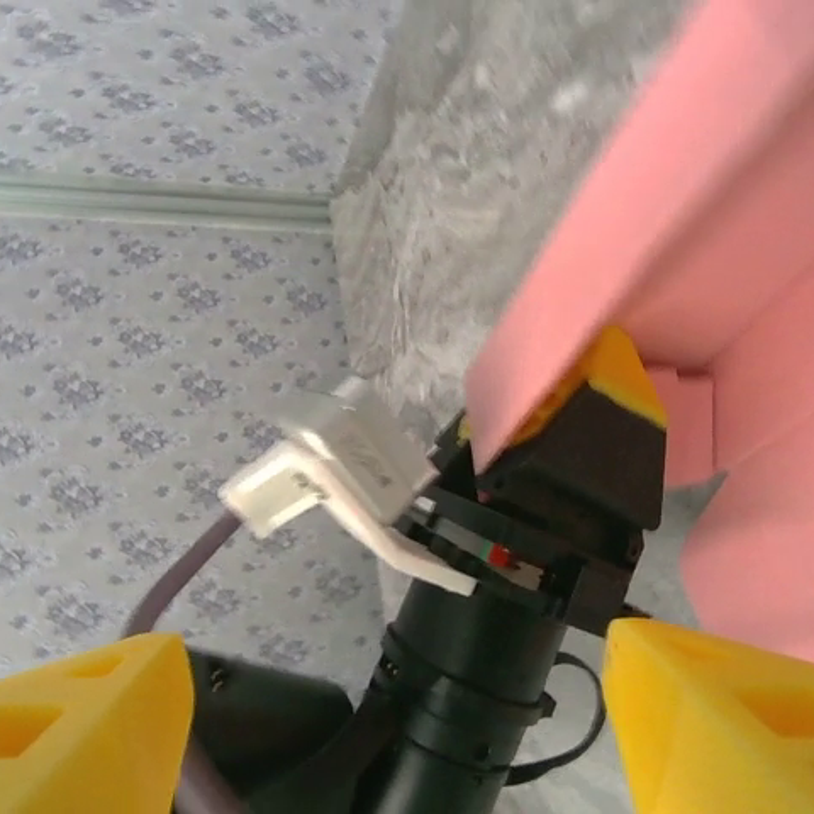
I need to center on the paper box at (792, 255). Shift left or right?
right

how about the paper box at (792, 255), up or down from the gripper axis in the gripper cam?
up

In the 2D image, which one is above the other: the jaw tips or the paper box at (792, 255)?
the paper box at (792, 255)

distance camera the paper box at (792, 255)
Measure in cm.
20.8

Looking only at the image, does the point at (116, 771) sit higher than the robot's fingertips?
no

